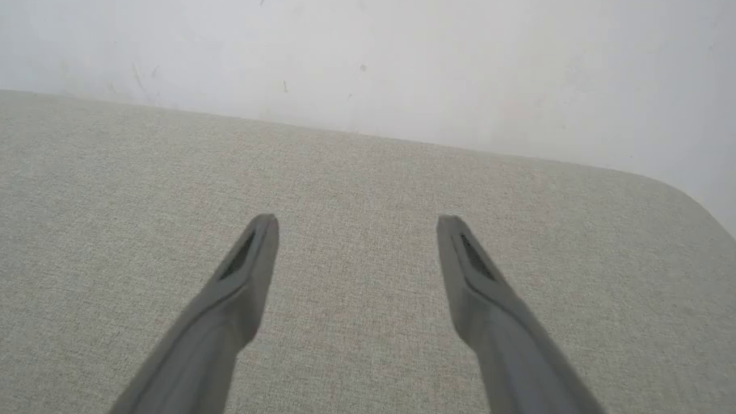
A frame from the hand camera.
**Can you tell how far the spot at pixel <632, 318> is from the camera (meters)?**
Somewhere near 0.294 m.

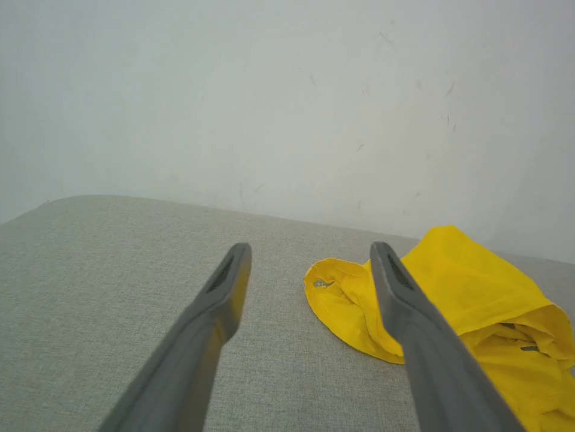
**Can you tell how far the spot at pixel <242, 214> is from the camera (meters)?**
Somewhere near 0.489 m.

